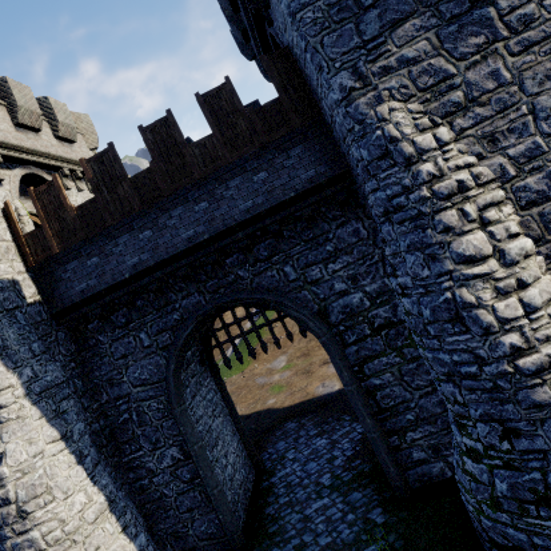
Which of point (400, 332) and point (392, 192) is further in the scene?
point (400, 332)

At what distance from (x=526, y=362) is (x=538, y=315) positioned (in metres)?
0.83

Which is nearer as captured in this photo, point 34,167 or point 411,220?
point 411,220

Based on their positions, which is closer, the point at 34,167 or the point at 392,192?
the point at 392,192

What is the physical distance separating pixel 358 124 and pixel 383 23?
2.05 metres

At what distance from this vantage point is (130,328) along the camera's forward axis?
13.1 metres

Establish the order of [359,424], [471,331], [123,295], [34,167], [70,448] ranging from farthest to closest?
[359,424] → [34,167] → [123,295] → [70,448] → [471,331]

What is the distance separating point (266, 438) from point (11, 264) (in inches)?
518

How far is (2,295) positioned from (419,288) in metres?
10.5

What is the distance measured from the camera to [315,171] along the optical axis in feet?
37.7

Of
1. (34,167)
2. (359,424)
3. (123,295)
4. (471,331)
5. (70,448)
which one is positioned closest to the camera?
(471,331)

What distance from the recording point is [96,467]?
11.7 meters

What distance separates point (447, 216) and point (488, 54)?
3232 millimetres

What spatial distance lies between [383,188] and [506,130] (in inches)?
95.5

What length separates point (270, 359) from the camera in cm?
3160

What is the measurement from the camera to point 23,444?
10.2m

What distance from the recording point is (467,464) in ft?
31.8

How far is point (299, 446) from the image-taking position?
18.0 m

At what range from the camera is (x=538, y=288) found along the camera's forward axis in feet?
27.5

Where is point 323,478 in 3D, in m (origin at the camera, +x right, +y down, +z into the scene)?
(1.41, 6.44, 15.25)

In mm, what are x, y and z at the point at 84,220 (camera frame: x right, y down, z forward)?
(-5700, -1643, 11984)

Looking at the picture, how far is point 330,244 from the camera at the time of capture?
1222 cm

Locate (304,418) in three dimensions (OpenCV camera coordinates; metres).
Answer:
(1.13, 6.13, 20.26)
